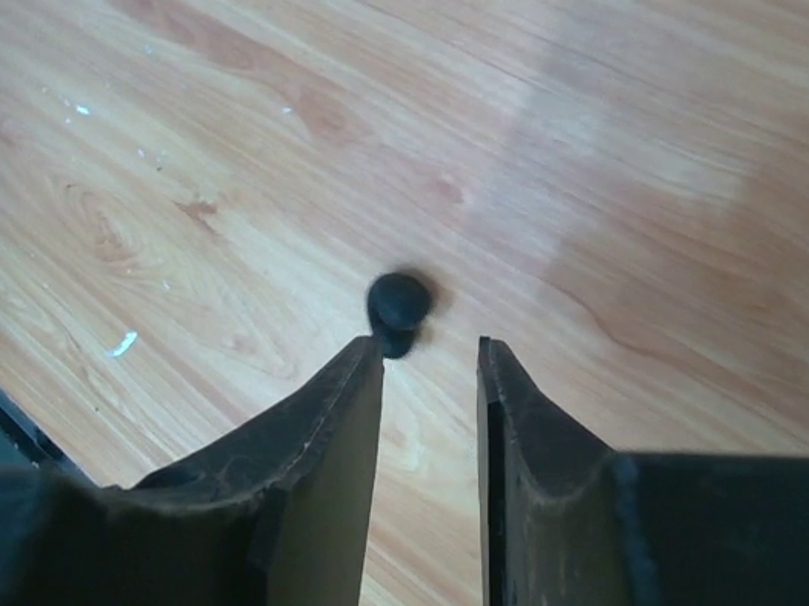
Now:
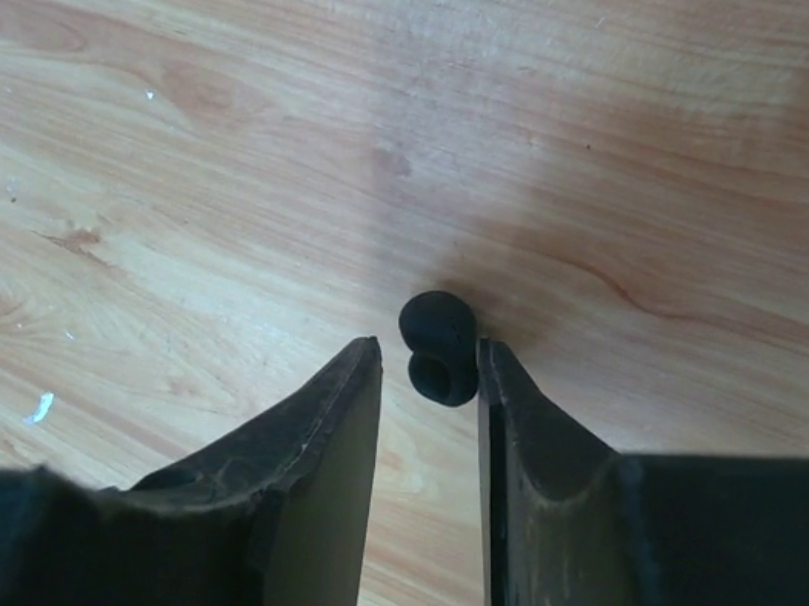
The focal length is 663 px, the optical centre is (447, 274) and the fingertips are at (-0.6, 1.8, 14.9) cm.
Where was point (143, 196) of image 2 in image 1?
[259, 184]
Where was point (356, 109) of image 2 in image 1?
[433, 148]
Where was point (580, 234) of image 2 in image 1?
[576, 271]
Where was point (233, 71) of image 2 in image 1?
[351, 104]
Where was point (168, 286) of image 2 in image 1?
[257, 258]
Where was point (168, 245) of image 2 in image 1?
[267, 225]
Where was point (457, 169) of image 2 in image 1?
[496, 206]
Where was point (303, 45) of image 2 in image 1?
[406, 95]
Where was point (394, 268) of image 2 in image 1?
[434, 273]
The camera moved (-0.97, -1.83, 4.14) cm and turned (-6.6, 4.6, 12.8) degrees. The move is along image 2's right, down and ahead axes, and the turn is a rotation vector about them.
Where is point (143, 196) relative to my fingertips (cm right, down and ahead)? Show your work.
Match in image 1: (259, 184)
Lens distortion: small
Without the rotation = (259, 184) rotated by (6.6, -4.6, -12.8) degrees = (171, 154)
Disparity in y = 154 - 196 = -42 px
Pixels from centre = 154 - 274 = -120 px
Depth = (focal length · move down - pixels from centre · move ahead) / disparity = (663 · (-1.83) - (-120) · 4.14) / (-42) = (-1213.29 - (-496.8)) / (-42) = -716.49 / (-42) = 17.1 cm
Right of the camera = (x - centre x) · depth / focal length = (143 - 447) · 17.1 / 663 = -7.8 cm
Down from the camera = (y - centre y) · depth / focal length = (196 - 274) · 17.1 / 663 = -2.0 cm
From the fingertips = (right, down, depth) - fingertips = (-7.8, -2.0, 17.1) - (-0.6, 1.8, 14.9) = (-7.2, -3.8, 2.2) cm
Between the fingers? no
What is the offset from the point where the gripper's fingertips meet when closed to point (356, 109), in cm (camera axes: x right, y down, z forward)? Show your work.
Match in image 1: (433, 148)
Lens distortion: small
Without the rotation = (433, 148) rotated by (6.6, -4.6, -12.8) degrees = (341, 79)
Disparity in y = 79 - 109 = -30 px
Pixels from centre = 79 - 274 = -195 px
Depth = (focal length · move down - pixels from centre · move ahead) / disparity = (663 · (-1.83) - (-195) · 4.14) / (-30) = (-1213.29 - (-807.3)) / (-30) = -405.99 / (-30) = 13.5 cm
Right of the camera = (x - centre x) · depth / focal length = (356 - 447) · 13.5 / 663 = -1.9 cm
Down from the camera = (y - centre y) · depth / focal length = (109 - 274) · 13.5 / 663 = -3.4 cm
From the fingertips = (right, down, depth) - fingertips = (-1.9, -3.4, 13.5) - (-0.6, 1.8, 14.9) = (-1.3, -5.2, -1.4) cm
Between the fingers? no
